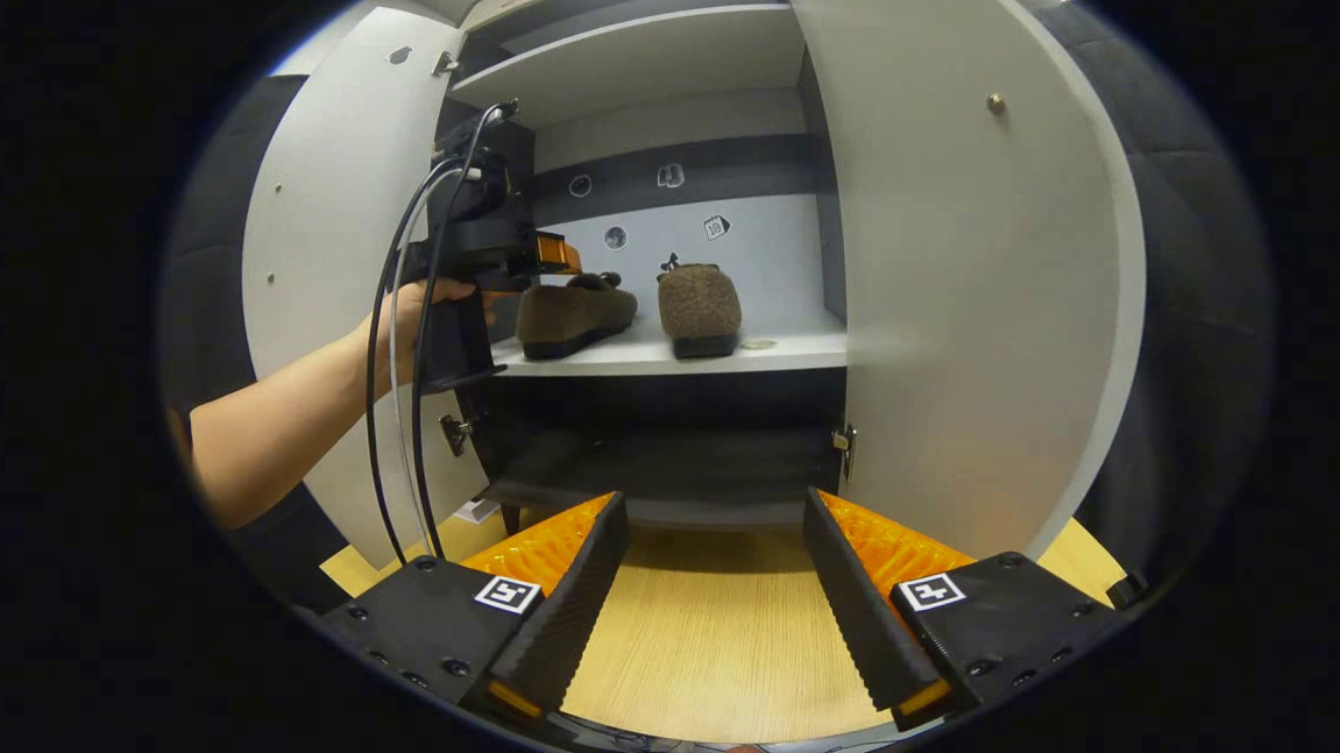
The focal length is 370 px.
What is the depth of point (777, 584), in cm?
35.7
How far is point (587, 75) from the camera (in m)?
0.388
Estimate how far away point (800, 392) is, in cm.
57.0
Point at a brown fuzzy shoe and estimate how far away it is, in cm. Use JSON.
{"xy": [695, 289], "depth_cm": 31.8}
